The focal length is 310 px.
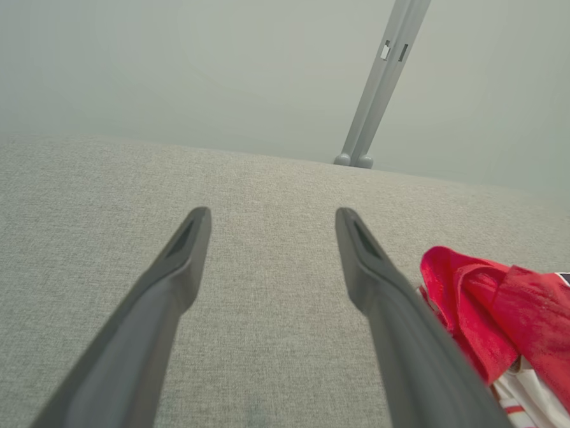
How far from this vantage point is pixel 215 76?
618mm

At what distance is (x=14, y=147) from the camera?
0.31m

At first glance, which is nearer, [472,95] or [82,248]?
[82,248]

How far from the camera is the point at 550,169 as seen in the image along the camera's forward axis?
35.65 inches

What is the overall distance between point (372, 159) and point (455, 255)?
628mm

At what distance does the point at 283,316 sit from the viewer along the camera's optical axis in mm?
216

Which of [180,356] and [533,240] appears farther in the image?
[533,240]

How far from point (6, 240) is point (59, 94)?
20.85 inches

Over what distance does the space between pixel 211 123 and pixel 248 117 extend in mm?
82

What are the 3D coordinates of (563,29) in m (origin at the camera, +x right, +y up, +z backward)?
(0.595, 0.394, -0.653)

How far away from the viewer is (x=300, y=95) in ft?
2.19

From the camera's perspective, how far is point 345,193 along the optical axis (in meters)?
0.37

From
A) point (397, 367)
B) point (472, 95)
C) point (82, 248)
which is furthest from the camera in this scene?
point (472, 95)

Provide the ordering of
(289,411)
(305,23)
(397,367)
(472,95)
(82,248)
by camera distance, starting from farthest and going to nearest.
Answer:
(472,95)
(305,23)
(82,248)
(289,411)
(397,367)

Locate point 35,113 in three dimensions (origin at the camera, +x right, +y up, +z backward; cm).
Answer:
(-53.2, 21.3, -60.7)

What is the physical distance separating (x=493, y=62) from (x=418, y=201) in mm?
524

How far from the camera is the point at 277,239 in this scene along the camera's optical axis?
273mm

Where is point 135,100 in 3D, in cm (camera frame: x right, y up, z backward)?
(-31.5, 23.9, -62.2)

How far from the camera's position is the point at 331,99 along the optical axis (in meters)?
0.68

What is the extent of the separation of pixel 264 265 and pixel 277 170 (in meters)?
0.17

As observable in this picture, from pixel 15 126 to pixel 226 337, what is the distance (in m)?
0.74

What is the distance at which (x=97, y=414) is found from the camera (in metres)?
0.05

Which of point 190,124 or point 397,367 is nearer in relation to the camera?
point 397,367
